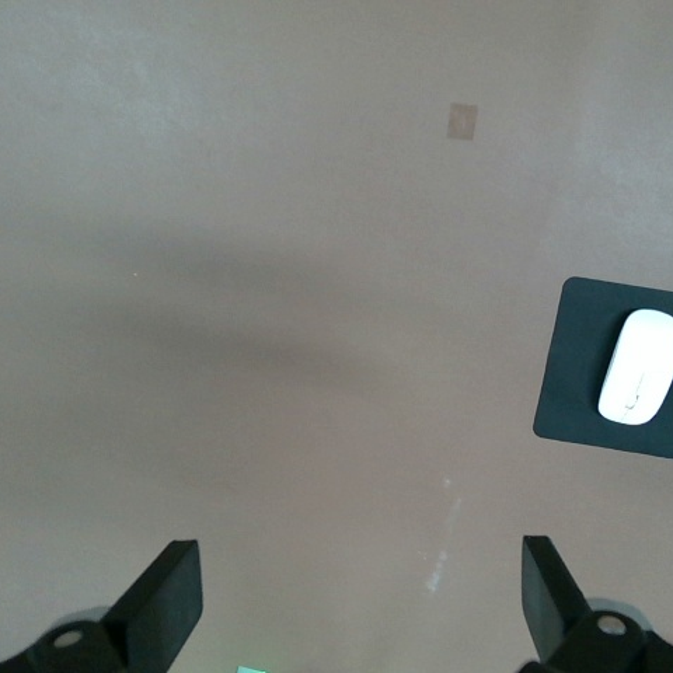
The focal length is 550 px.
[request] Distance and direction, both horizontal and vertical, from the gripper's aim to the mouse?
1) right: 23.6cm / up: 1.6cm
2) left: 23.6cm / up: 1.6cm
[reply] 1
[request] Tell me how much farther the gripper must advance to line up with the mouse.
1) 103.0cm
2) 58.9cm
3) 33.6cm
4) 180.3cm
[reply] 3
